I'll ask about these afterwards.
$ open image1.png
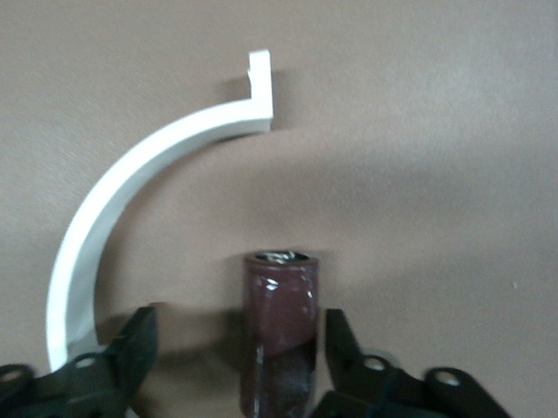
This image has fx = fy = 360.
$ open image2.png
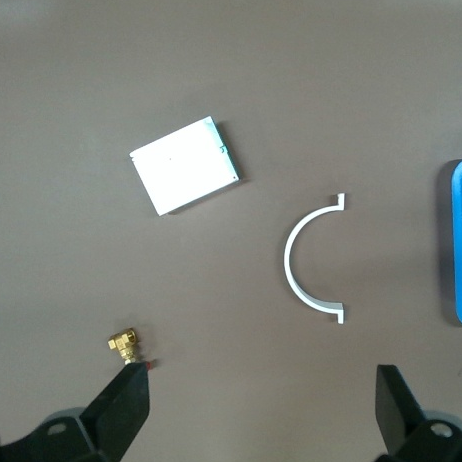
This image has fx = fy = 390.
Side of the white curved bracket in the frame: right.
